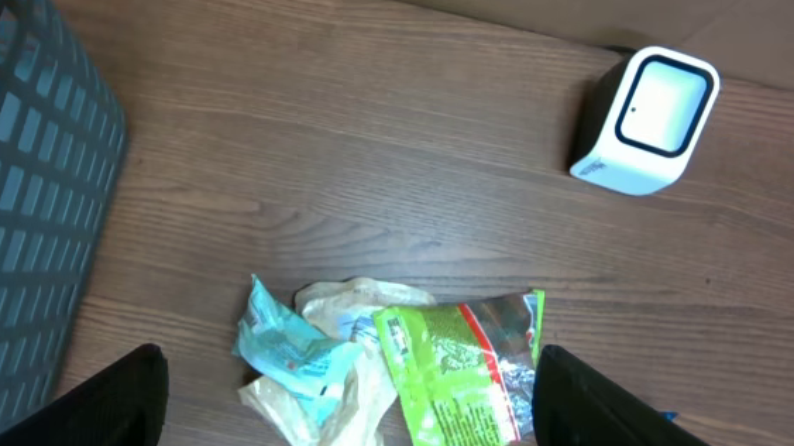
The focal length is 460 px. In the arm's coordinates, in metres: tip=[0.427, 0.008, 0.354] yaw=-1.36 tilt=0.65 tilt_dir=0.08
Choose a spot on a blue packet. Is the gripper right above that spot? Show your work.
Blue packet: at (306, 360)
Spot straight below the gripper: (308, 312)
Offset right in the picture ≈ -0.002 m
Offset up in the picture ≈ -0.036 m
Picture right, in the arm's axes = (cos(yaw), sin(yaw)) = (cos(-1.36), sin(-1.36)) = (0.209, -0.978)
Picture up, in the arm's axes = (-sin(yaw), cos(yaw)) = (0.978, 0.209)
Move = offset right × picture right + offset up × picture up = -0.002 × (0.209, -0.978) + (-0.036) × (0.978, 0.209) = (-0.036, -0.006) m
New position = tip + move = (0.427, 0.008) + (-0.036, -0.006) = (0.391, 0.002) m
Length of the move = √((-0.036)² + (-0.006)²) = 0.036 m
Lined up (within 0.02 m)? 0.036 ≥ 0.02, so no
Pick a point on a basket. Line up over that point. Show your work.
Basket: at (9, 124)
Spot straight below the gripper: (308, 312)
Offset right in the picture ≈ -0.172 m
Offset up in the picture ≈ 0.106 m
Picture right, in the arm's axes = (cos(yaw), sin(yaw)) = (cos(-1.36), sin(-1.36)) = (0.209, -0.978)
Picture up, in the arm's axes = (-sin(yaw), cos(yaw)) = (0.978, 0.209)
Move = offset right × picture right + offset up × picture up = -0.172 × (0.209, -0.978) + 0.106 × (0.978, 0.209) = (0.068, 0.190) m
New position = tip + move = (0.427, 0.008) + (0.068, 0.190) = (0.495, 0.198) m
Length of the move = √(0.068² + 0.190²) = 0.202 m
Lined up to begin with (within 0.02 m)? 0.202 ≥ 0.02, so no
